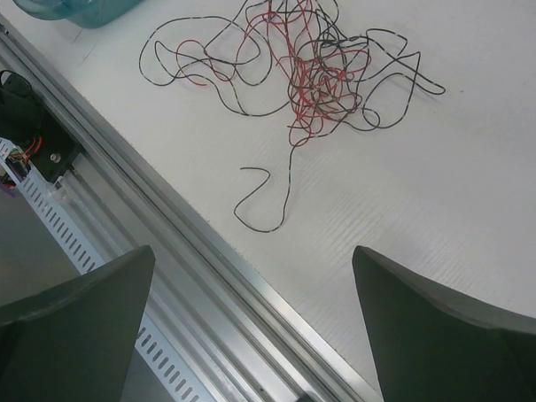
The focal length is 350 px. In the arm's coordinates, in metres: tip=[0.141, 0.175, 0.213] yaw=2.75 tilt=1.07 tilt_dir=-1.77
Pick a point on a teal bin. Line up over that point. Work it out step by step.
Teal bin: pixel (89, 13)
Spot straight below the gripper: (322, 265)
Offset right in the image ≈ -0.275 m
Offset up in the image ≈ 0.317 m
Image right, in the arm's axes = (cos(yaw), sin(yaw)) = (cos(2.75), sin(2.75)) = (-0.924, 0.382)
Image up, in the arm's axes = (-sin(yaw), cos(yaw)) = (-0.382, -0.924)
Move = offset right · image right + offset up · image up = -0.275 · (-0.924, 0.382) + 0.317 · (-0.382, -0.924) = (0.133, -0.398) m
New position = tip + move = (0.141, 0.175) + (0.133, -0.398) = (0.274, -0.223) m
Length of the move = √(0.133² + (-0.398)²) = 0.420 m
Lined up to begin with (within 0.02 m)? 0.420 ≥ 0.02, so no
